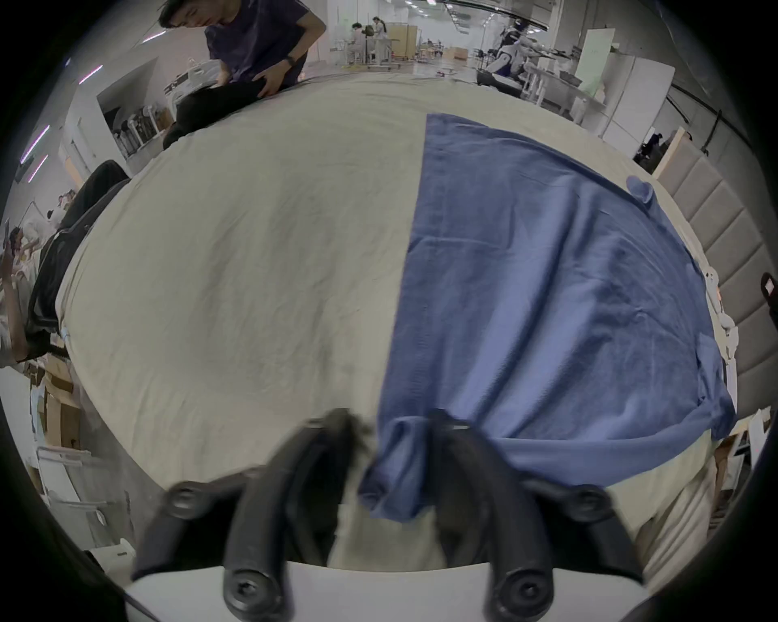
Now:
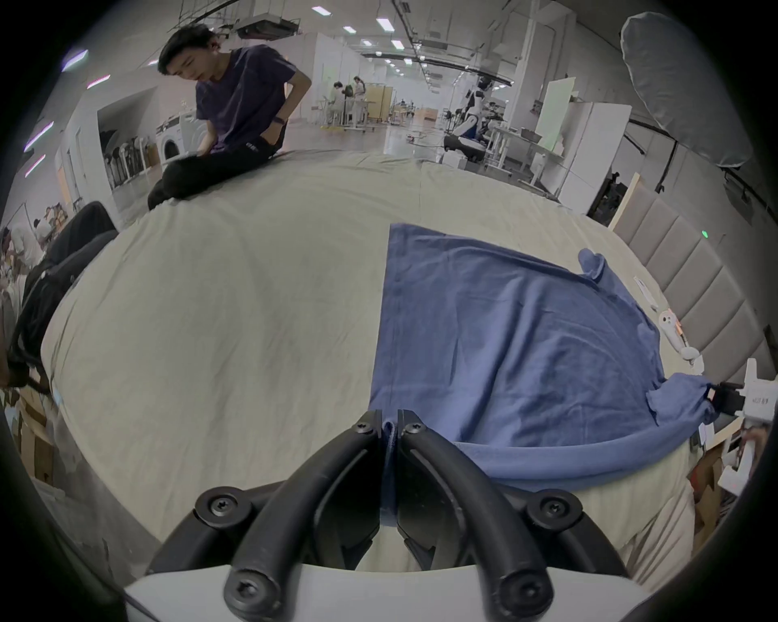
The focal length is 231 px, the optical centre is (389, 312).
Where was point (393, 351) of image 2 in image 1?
[438, 205]
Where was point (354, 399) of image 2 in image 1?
[389, 248]
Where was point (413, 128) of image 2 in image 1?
[442, 65]
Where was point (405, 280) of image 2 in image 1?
[448, 150]
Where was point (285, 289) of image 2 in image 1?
[309, 159]
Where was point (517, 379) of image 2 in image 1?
[584, 259]
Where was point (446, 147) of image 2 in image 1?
[480, 83]
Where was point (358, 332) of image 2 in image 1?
[395, 187]
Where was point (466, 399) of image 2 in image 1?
[533, 263]
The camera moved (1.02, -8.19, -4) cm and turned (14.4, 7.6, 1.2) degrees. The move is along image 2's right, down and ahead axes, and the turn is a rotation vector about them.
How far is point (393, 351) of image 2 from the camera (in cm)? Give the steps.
In image 1: (438, 205)
Lens distortion: too large to triangulate
Estimated depth ≈ 23.3 cm
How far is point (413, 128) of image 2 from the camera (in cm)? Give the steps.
In image 1: (442, 65)
Lens distortion: too large to triangulate
Estimated depth ≈ 472.0 cm
